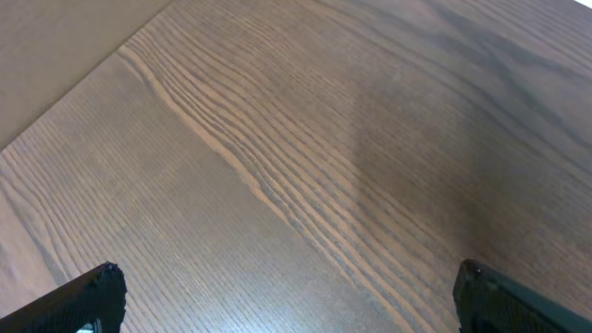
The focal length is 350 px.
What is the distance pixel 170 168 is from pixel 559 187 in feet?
1.140

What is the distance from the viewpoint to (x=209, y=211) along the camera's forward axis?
32.3 cm

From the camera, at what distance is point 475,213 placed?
29.4cm

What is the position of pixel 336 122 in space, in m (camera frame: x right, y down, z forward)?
(0.039, -0.043, 0.335)

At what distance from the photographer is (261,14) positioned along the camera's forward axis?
1.278 ft

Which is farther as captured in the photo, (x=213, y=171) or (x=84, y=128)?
(x=84, y=128)

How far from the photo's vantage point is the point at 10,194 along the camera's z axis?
35.7cm

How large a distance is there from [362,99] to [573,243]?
20.7 cm

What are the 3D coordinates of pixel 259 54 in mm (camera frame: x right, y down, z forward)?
(-40, -121, 371)

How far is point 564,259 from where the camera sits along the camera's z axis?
0.905ft

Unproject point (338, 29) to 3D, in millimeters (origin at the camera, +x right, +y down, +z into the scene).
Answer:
(45, -147, 369)

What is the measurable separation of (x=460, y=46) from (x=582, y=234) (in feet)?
0.637

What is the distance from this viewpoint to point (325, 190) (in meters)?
0.315

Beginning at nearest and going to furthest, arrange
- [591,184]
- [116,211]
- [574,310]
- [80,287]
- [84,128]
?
[80,287]
[574,310]
[591,184]
[116,211]
[84,128]

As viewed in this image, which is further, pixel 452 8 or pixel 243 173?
pixel 452 8

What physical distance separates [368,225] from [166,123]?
22.8 centimetres

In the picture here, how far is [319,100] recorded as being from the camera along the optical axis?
0.345 meters

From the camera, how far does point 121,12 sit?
1.256 ft

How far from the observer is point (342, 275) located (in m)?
0.291

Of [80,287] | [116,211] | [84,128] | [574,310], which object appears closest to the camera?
[80,287]

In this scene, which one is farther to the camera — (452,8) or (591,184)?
(452,8)

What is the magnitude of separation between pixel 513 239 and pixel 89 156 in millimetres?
409

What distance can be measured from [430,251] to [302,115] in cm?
16.7
